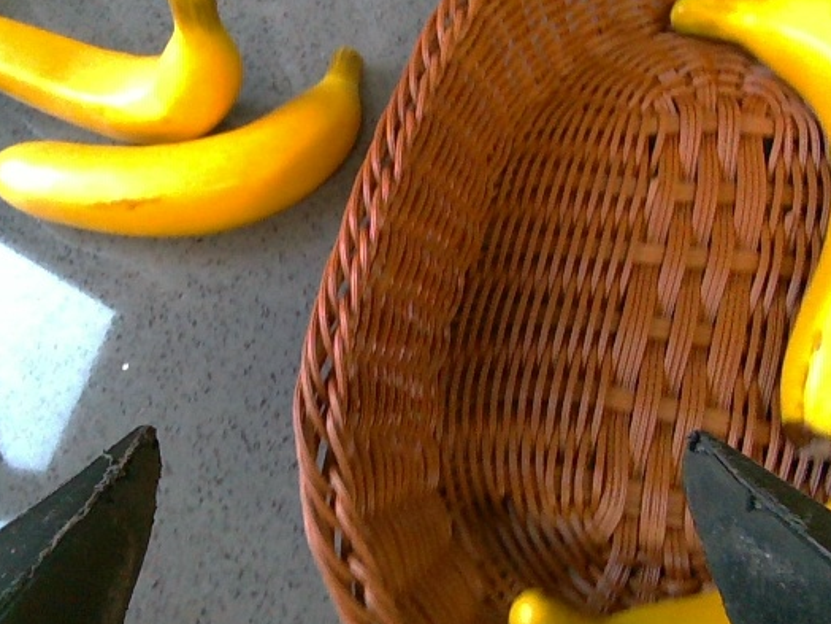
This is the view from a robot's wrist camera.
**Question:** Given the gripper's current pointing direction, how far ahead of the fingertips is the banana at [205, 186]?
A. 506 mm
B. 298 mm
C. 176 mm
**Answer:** C.

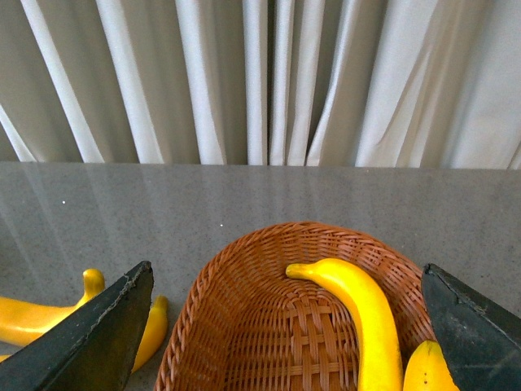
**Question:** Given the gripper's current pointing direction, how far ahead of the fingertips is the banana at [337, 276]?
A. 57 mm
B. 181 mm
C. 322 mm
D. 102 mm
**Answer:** B.

